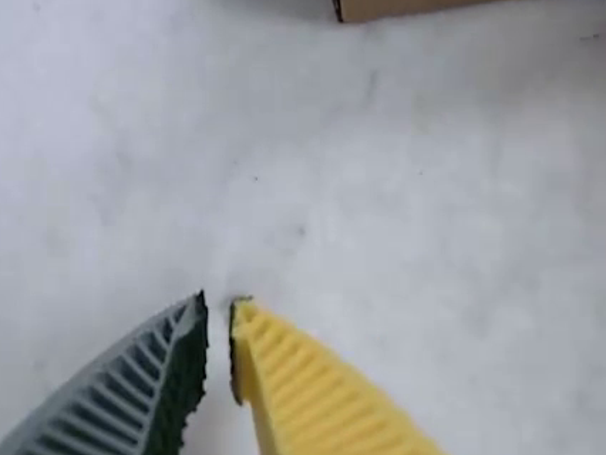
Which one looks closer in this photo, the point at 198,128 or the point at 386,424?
the point at 386,424

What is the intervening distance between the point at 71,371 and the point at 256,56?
98 millimetres

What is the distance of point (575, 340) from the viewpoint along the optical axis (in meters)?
0.145

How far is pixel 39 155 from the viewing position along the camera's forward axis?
0.590 feet

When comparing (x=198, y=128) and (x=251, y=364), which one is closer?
(x=251, y=364)

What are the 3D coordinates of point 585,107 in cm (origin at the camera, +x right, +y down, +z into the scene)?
(6.9, -3.0, 16.2)

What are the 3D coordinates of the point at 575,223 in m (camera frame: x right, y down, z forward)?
(0.062, -0.001, 0.153)

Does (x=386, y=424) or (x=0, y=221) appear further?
(x=0, y=221)

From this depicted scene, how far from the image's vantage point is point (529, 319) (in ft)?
0.485

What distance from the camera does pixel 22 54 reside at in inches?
7.60

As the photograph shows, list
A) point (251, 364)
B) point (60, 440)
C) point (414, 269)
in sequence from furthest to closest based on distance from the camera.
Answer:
point (414, 269) > point (251, 364) > point (60, 440)

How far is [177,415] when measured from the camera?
0.104 m

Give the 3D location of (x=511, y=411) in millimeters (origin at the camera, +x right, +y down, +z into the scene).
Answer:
(44, 39, 143)

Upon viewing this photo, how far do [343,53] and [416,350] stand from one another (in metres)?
0.082

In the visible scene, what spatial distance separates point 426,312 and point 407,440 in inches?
2.35

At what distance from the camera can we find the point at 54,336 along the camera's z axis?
0.531 feet

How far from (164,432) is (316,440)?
0.023 metres

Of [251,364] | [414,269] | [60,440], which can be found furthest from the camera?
[414,269]

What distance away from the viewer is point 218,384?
0.152 meters

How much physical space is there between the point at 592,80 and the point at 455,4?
0.131 ft

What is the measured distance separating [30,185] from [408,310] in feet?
0.358

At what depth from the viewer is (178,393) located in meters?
0.107

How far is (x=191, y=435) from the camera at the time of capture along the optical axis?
14.9 centimetres
